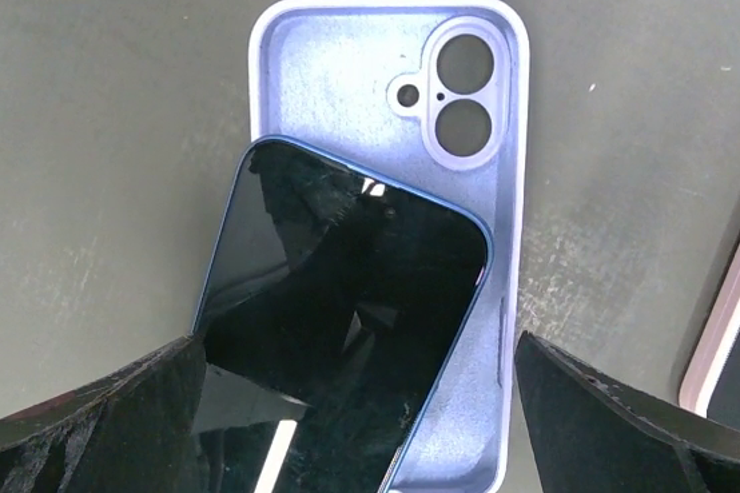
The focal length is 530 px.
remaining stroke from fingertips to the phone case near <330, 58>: 2.5 in
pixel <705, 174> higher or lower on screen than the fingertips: higher
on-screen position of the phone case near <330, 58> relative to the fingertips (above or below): above
